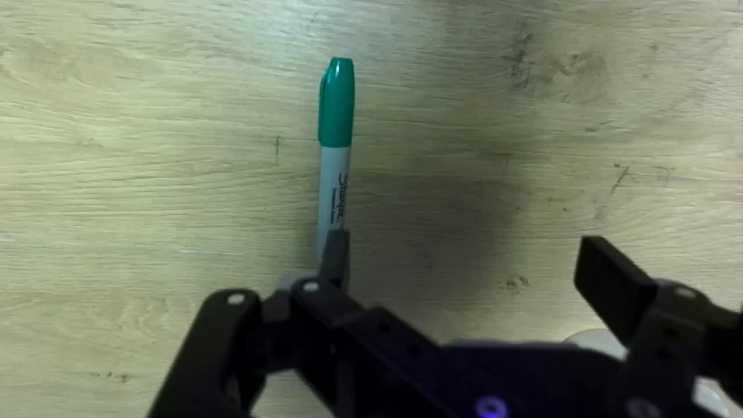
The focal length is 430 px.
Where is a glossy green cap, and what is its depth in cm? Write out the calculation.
Position in the image: (336, 83)
Edges: (335, 147), (338, 57)
Size in pixels = sqrt((338 - 335)**2 + (147 - 57)**2) = 90 px
Real size ~ 5.2 cm
Depth = focal length * real size / size in pixels = 430 * 5.2 / 90 = 24.8 cm
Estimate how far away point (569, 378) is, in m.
0.087
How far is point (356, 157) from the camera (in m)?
0.281
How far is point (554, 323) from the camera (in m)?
0.348
